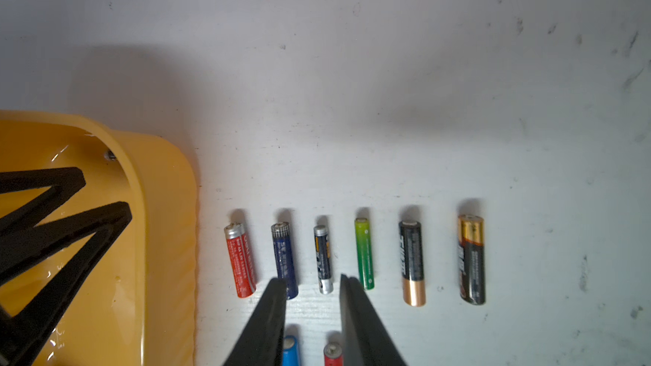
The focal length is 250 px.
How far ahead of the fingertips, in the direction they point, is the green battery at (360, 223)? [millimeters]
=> 64 millimeters
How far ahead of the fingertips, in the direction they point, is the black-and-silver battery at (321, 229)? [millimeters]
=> 66 millimeters
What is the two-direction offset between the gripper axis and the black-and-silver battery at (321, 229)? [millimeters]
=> right by 7 millimeters and down by 33 millimeters
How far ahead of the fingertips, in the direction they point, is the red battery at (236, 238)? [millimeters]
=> 67 millimeters
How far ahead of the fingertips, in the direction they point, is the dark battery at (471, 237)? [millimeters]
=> 51 millimeters
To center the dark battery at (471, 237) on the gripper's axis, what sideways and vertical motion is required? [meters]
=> right by 0.097 meters and down by 0.024 meters
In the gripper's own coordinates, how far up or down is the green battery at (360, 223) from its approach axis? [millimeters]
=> down by 26 millimeters
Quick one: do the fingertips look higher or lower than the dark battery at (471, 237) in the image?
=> lower
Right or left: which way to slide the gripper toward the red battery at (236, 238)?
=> left
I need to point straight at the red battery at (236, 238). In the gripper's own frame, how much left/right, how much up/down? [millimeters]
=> left by 52 millimeters and down by 43 millimeters
